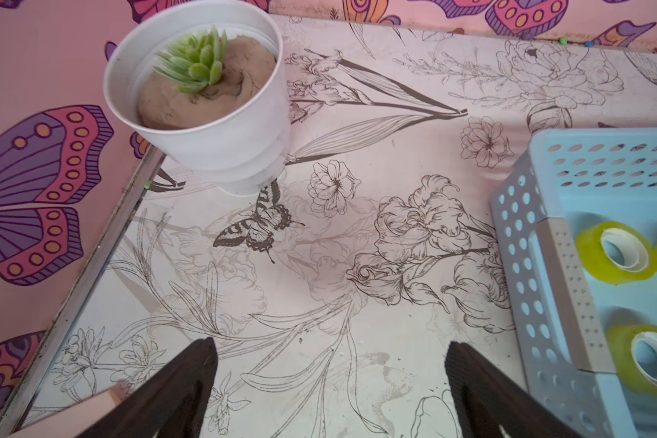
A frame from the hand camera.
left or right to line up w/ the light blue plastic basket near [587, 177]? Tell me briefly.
Right.
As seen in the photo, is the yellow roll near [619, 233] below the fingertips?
No.
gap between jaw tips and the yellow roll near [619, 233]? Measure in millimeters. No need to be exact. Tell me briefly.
286 millimetres away.
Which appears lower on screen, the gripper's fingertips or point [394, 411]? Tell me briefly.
Point [394, 411] is lower in the camera image.
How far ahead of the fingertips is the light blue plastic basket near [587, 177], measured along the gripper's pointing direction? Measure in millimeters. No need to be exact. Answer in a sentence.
The light blue plastic basket near [587, 177] is 145 millimetres ahead.
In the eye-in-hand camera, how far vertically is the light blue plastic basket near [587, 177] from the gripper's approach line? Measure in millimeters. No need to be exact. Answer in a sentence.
It's 18 millimetres up.
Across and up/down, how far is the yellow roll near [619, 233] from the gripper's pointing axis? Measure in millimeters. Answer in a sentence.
In gripper coordinates, pointing the fingers straight at the yellow roll near [619, 233] calls for a shift of 256 millimetres right and 25 millimetres down.
